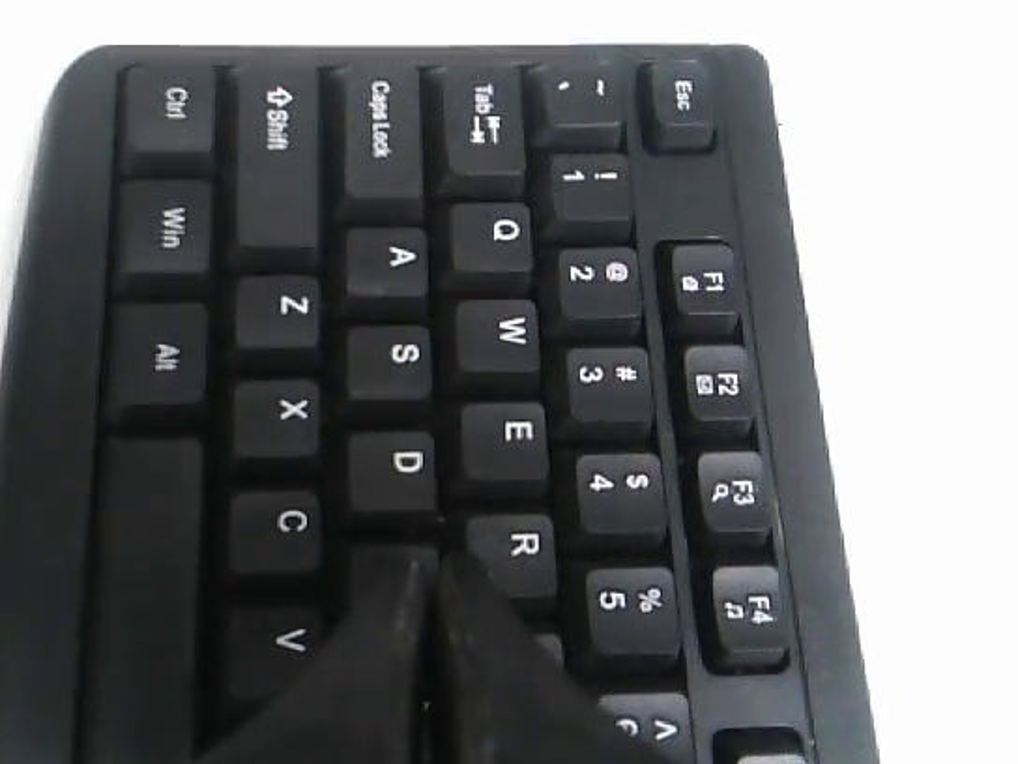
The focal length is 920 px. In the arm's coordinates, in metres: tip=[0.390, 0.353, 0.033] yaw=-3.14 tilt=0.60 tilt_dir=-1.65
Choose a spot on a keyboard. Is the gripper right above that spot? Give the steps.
Keyboard: pixel (433, 300)
Where the gripper would land: (415, 664)
Gap right in the picture ≈ 0.002 m
Gap up in the picture ≈ 0.063 m
Picture right, in the arm's axes = (cos(yaw), sin(yaw)) = (cos(-3.14), sin(-3.14)) = (-1.000, -0.002)
Picture up, in the arm's axes = (-sin(yaw), cos(yaw)) = (0.002, -1.000)
Move = gap right × picture right + gap up × picture up = 0.002 × (-1.000, -0.002) + 0.063 × (0.002, -1.000) = (-0.002, -0.063) m
New position = tip + move = (0.390, 0.353) + (-0.002, -0.063) = (0.388, 0.290) m
Distance to move = √((-0.002)² + (-0.063)²) = 0.063 m
Lined up (within 0.02 m)? 0.063 ≥ 0.02, so no
